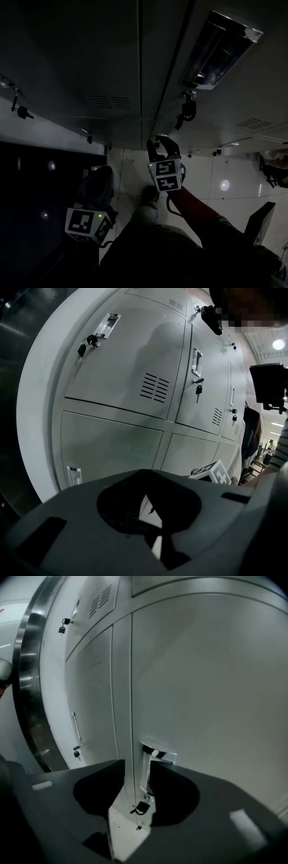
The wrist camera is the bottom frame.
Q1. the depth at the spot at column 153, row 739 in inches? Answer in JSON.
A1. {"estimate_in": 3.4}

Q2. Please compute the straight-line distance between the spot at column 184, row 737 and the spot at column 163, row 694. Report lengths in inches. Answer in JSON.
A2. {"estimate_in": 1.7}

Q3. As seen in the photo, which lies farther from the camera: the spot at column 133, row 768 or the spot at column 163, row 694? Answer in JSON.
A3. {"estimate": "spot at column 133, row 768"}

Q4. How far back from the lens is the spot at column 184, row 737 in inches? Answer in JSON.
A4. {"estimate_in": 2.9}

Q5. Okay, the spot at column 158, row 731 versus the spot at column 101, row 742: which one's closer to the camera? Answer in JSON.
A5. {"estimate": "spot at column 158, row 731"}

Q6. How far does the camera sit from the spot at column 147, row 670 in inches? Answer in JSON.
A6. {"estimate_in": 2.6}

